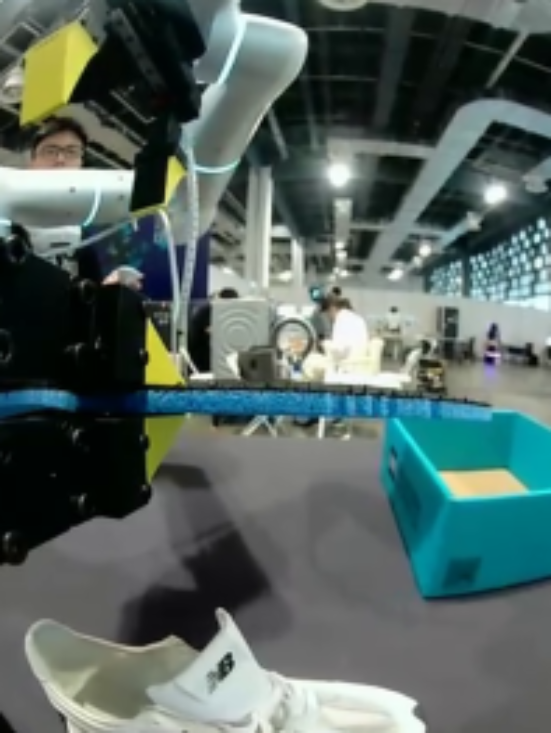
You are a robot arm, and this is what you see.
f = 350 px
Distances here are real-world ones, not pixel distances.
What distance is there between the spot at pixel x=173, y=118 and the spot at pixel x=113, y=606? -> ~46.6 centimetres
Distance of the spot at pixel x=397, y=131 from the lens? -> ~470.9 centimetres
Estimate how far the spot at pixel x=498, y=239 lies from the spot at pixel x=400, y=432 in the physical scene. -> ~809.0 centimetres
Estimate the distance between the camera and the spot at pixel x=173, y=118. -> ~17.4 centimetres
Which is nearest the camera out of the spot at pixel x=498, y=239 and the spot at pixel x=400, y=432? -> the spot at pixel x=400, y=432
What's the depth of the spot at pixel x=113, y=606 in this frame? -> ~30.6 centimetres
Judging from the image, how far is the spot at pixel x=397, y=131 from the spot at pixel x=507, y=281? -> ~392.2 centimetres
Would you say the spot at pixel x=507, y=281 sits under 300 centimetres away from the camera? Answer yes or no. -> no
